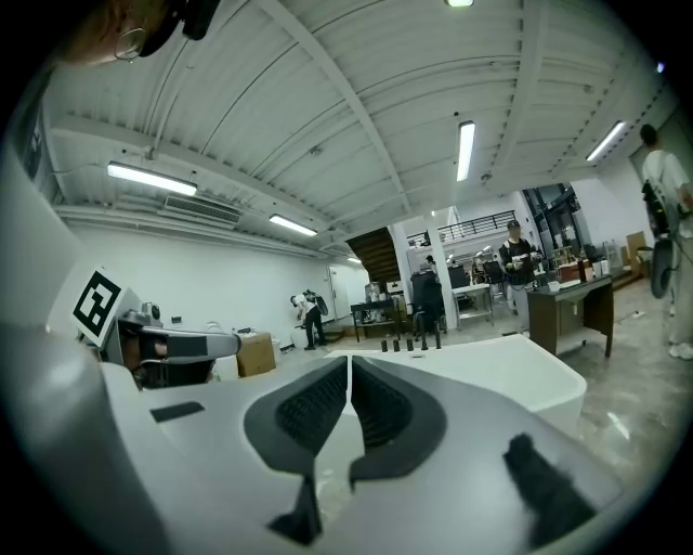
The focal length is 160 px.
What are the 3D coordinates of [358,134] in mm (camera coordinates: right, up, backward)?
(119, 1751, -1658)

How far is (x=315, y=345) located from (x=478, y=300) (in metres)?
3.946

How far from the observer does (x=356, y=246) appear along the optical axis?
5124 millimetres

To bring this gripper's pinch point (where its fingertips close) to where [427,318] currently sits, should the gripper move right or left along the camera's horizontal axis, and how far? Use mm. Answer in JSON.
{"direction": "right", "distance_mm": 1474}

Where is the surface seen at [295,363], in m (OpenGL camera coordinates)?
(-1.035, -1.658, -2.848)

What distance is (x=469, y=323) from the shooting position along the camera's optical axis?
307.4 cm

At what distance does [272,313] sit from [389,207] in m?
3.829

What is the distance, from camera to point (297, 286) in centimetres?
468.2

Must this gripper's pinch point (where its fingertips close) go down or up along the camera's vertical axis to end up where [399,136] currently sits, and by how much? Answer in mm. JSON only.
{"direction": "up", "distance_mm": 1893}

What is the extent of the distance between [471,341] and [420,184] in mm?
3010

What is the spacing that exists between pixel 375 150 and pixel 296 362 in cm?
381.7

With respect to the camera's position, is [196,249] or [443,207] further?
[443,207]

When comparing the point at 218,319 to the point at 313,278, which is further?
the point at 313,278

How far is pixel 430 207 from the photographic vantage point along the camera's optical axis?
344.1 centimetres

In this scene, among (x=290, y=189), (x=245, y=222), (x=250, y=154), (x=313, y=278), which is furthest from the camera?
(x=313, y=278)

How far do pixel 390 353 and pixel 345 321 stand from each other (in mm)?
4603

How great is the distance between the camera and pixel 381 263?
5519mm

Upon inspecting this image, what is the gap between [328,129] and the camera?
1522 millimetres

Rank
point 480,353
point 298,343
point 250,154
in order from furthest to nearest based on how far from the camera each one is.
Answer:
point 298,343 → point 250,154 → point 480,353

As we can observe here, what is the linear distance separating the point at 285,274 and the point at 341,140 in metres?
3.581

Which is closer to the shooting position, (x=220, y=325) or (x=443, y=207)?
(x=220, y=325)

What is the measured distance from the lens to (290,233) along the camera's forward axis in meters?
4.141

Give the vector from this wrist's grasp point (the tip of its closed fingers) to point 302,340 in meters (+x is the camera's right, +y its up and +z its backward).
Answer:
(-1.150, -1.537, -3.744)

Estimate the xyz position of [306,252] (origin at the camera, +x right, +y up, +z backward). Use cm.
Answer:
(-126.3, 74.3, -479.6)

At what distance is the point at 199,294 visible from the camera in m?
2.490

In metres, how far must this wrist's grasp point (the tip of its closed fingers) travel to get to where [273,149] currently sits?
2.418

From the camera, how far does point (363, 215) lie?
3.875m
